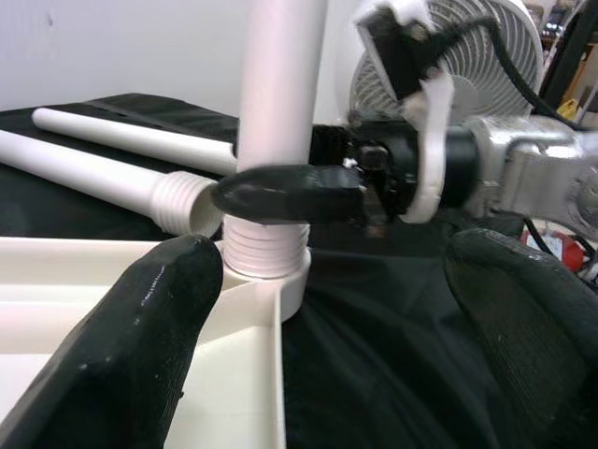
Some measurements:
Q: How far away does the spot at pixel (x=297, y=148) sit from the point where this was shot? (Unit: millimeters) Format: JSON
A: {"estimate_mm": 195}
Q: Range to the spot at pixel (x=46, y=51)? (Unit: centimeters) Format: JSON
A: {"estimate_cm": 52.6}
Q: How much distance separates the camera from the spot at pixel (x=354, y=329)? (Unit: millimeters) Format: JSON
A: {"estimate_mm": 240}
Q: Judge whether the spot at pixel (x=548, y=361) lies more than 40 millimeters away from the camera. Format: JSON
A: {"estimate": true}
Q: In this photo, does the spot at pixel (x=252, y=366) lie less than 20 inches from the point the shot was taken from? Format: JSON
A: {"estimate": true}
